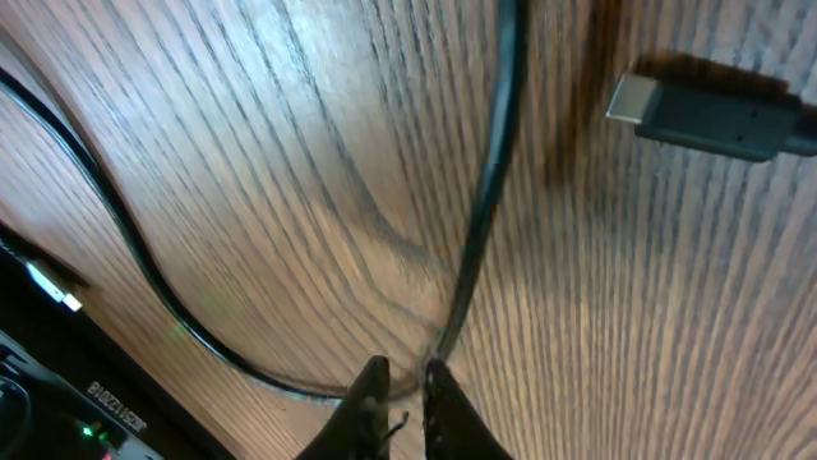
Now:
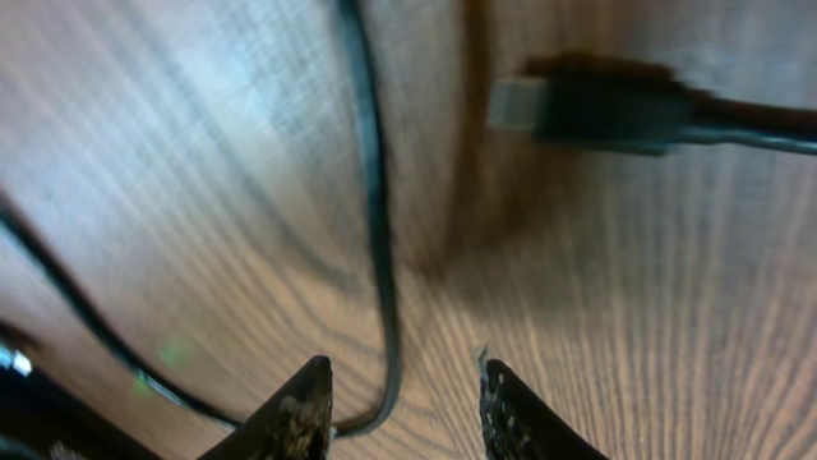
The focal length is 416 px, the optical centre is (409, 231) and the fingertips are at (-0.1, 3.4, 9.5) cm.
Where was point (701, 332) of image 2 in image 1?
[750, 331]
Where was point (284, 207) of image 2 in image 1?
[370, 177]
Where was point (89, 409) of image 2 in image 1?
[122, 351]
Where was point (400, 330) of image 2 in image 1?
[467, 310]
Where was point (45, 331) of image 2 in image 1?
[97, 273]
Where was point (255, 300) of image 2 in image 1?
[317, 264]
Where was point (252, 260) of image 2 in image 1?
[324, 224]
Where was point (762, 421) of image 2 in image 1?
[789, 421]
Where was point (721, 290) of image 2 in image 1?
[779, 293]
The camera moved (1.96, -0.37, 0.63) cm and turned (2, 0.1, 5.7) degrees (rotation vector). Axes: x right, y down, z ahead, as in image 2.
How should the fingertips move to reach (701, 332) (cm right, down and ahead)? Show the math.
Match in image 1: (750, 331)
Lens distortion: small
Without the rotation = (750, 331) rotated by (-2, -0.1, -5.7) degrees = (760, 312)
Shift in x = 760 - 701 = 59 px
Pixels from centre = 760 - 409 = 351 px
Depth = (focal length * move right - pixels from centre * move ahead) / shift = (416 * 1.96 - 351 * 0.63) / 59 = (815.36 - 221.13) / 59 = 594.23 / 59 = 10.1 cm
Right of the camera = (x - centre x) * depth / focal length = (701 - 409) * 10.1 / 416 = 7.1 cm
Down from the camera = (y - centre y) * depth / focal length = (332 - 231) * 10.1 / 416 = 2.5 cm
Offset = (right, down, depth) - fingertips = (7.1, 2.5, 10.1) - (-0.1, 3.4, 9.5) = (7.2, -0.9, 0.6) cm
Between the fingers? no
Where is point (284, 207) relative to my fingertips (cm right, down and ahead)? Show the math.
Match in image 1: (370, 177)
Lens distortion: small
Without the rotation = (370, 177) rotated by (-2, -0.1, -5.7) degrees = (365, 196)
Shift in x = 365 - 284 = 81 px
Pixels from centre = 365 - 409 = -44 px
Depth = (focal length * move right - pixels from centre * move ahead) / shift = (416 * 1.96 - (-44) * 0.63) / 81 = (815.36 - (-27.72)) / 81 = 843.08 / 81 = 10.4 cm
Right of the camera = (x - centre x) * depth / focal length = (284 - 409) * 10.4 / 416 = -3.1 cm
Down from the camera = (y - centre y) * depth / focal length = (207 - 231) * 10.4 / 416 = -0.6 cm
Offset = (right, down, depth) - fingertips = (-3.1, -0.6, 10.4) - (-0.1, 3.4, 9.5) = (-3.0, -4.0, 0.9) cm
Between the fingers? no
